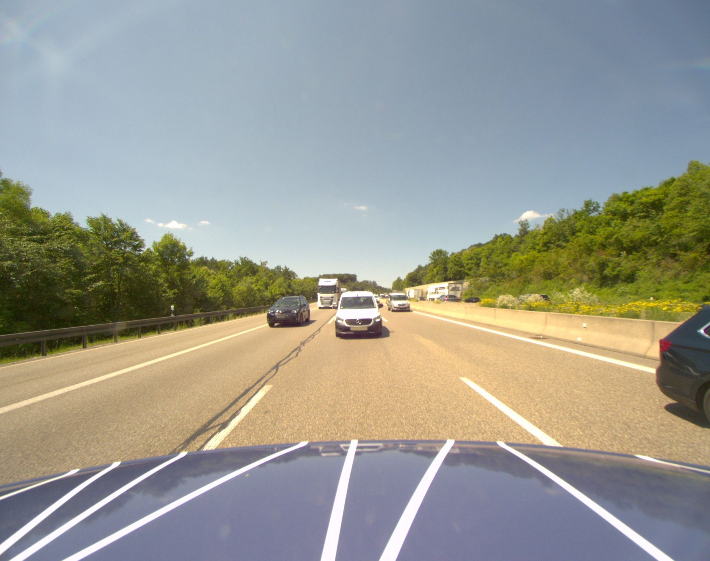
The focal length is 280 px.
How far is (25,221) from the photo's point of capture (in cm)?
1547

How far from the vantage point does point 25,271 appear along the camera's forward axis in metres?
12.2

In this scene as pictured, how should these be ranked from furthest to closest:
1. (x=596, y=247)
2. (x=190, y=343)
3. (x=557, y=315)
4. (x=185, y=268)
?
1. (x=596, y=247)
2. (x=185, y=268)
3. (x=190, y=343)
4. (x=557, y=315)

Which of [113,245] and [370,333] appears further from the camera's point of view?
[113,245]

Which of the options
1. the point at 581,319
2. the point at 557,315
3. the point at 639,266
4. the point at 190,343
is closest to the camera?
the point at 581,319

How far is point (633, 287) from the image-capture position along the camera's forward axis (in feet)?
111

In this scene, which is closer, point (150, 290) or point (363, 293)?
point (363, 293)

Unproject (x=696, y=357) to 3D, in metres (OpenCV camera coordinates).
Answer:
(3.68, 0.84, 3.02)

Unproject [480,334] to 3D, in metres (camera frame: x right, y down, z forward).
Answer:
(5.02, 2.21, 11.32)

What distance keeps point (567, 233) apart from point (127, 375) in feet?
237

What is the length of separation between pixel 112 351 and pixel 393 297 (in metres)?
23.5

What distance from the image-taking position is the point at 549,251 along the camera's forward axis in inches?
2381

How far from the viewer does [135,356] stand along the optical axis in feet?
29.0

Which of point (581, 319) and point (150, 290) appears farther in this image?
point (150, 290)

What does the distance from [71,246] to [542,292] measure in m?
58.9

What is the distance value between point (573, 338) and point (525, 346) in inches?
50.5

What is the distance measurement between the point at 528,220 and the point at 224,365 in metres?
79.6

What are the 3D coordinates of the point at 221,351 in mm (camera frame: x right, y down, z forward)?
(-4381, 2352, 9196)

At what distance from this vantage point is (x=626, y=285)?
3448 cm

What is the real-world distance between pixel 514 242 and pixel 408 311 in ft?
192

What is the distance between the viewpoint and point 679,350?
3.17m

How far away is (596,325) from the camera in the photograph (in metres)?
7.63

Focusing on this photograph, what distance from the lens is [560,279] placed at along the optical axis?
5024 cm
